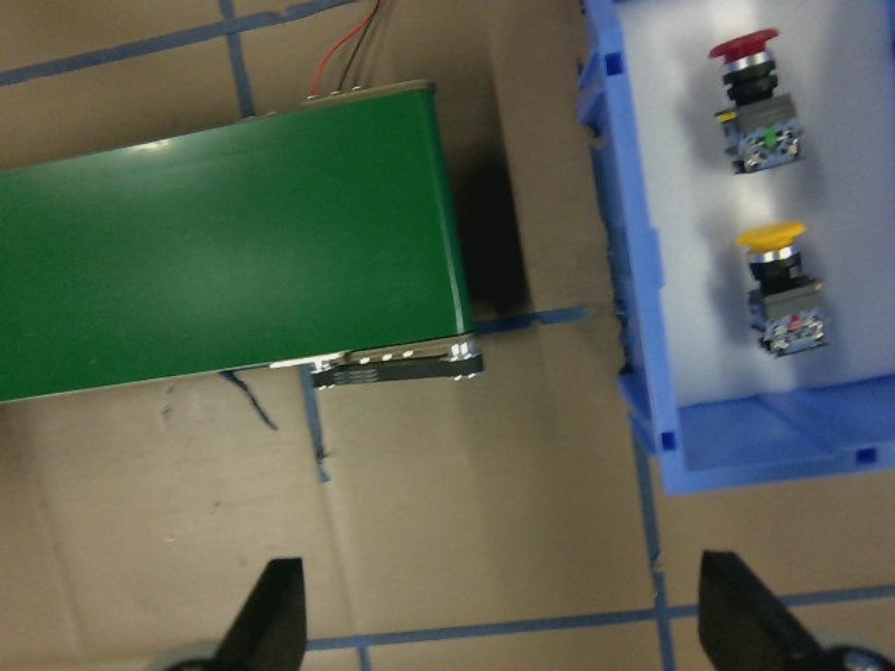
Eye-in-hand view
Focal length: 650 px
claw tip to the red mushroom-capped push button distance (cm) = 34.5
